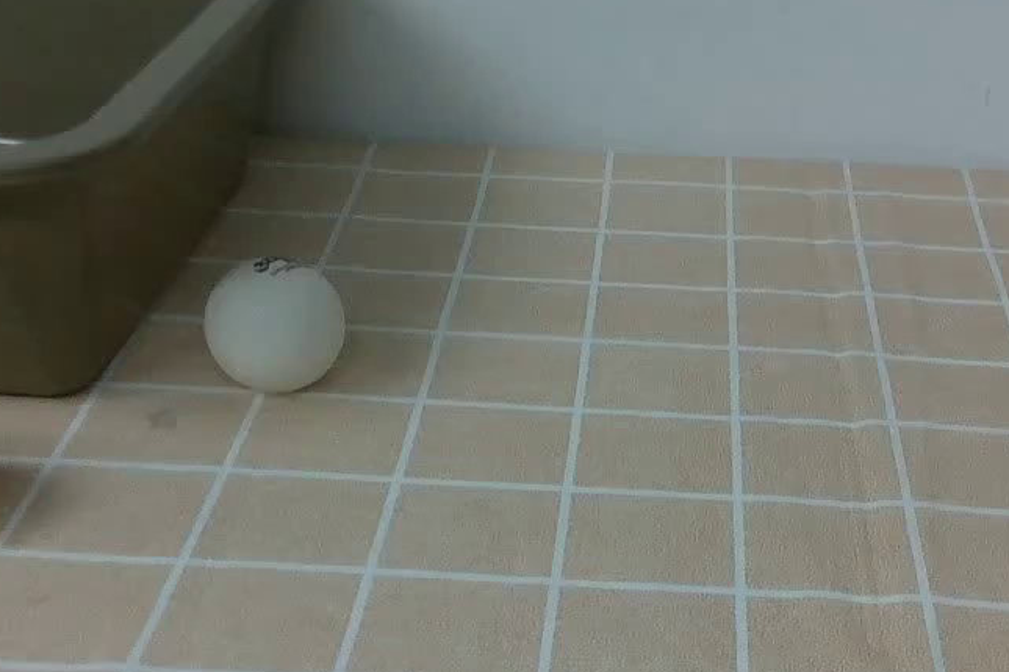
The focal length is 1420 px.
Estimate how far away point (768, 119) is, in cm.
57.7
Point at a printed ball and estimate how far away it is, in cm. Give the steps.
Position in the image: (271, 303)
Opposite edges: (206, 304), (342, 347)
Apparent size = √((342 - 206)² + (347 - 304)²) = 143 px
Real size ≈ 4.0 cm
Depth = focal length × real size / apparent size = 1420 × 4.0 / 143 = 39.7 cm
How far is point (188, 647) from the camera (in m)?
0.341
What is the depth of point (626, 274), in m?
0.502
